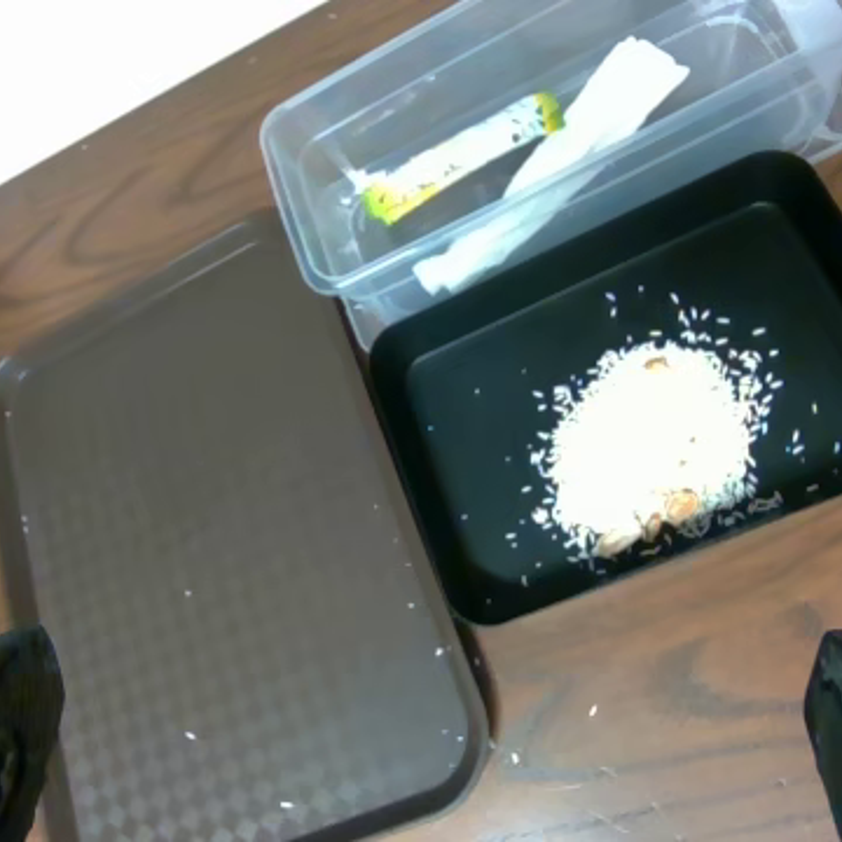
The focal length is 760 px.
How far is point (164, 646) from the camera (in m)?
0.50
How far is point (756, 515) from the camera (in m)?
0.40
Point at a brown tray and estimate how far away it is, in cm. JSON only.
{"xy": [221, 574], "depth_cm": 49.8}
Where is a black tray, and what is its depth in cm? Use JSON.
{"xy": [740, 244], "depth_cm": 44.2}
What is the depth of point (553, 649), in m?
0.42
